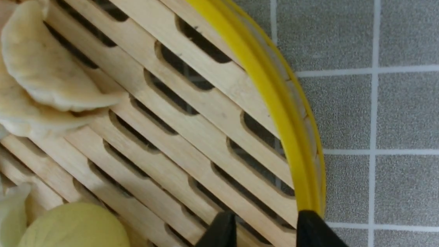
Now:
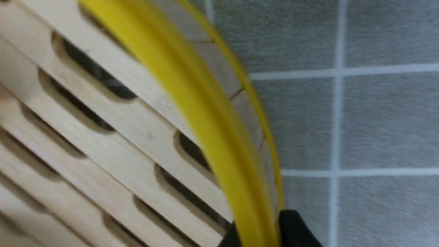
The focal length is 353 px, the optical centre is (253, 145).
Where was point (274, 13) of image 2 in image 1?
[325, 27]
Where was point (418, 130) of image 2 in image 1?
out of view
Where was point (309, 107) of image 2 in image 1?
[351, 99]
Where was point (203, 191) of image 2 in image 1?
[268, 156]
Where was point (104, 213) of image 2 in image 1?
[189, 177]
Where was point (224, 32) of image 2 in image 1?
[286, 42]
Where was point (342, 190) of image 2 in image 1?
[378, 167]
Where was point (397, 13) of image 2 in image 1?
[420, 26]
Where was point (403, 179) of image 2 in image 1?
[428, 158]
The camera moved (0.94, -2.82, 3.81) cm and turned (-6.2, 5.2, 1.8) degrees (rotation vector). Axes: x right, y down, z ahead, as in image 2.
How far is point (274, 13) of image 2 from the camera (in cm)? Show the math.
Match in image 1: (325, 27)
Lens distortion: small
Corrected for the turn = (325, 27) rotated by (6.2, -5.2, -1.8) degrees = (290, -17)
Disparity in y = -17 - 13 = -30 px
Pixels from centre = -17 - 145 = -162 px
Depth = (focal length * move down - pixels from centre * move ahead) / disparity = (353 * (-2.82) - (-162) * 3.81) / (-30) = (-995.46 - (-617.22)) / (-30) = -378.24 / (-30) = 12.6 cm
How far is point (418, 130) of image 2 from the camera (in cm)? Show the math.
Match in image 1: out of view, so can't triangulate
Depth by eye ~ 13.1 cm
